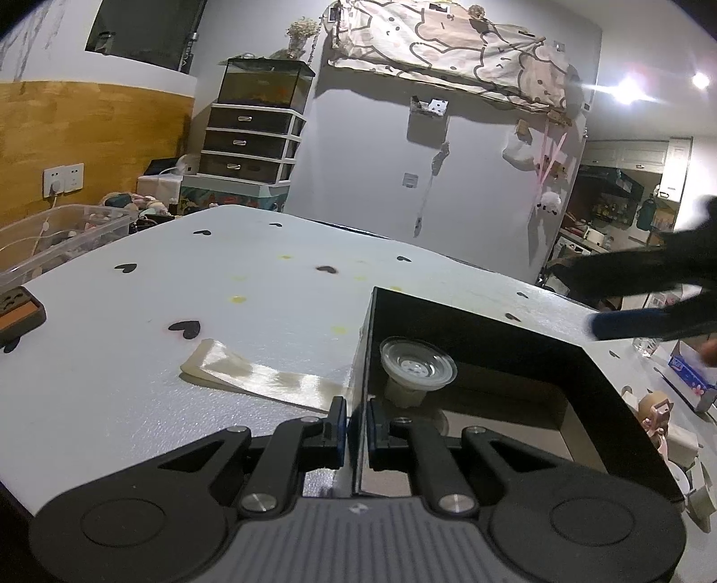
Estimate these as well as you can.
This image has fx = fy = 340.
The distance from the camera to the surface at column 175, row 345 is 9 in.
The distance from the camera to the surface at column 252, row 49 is 38 in.
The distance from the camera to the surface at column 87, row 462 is 5 in.
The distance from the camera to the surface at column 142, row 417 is 7 in.
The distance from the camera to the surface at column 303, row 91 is 40 in.
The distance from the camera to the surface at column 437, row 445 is 3 in.
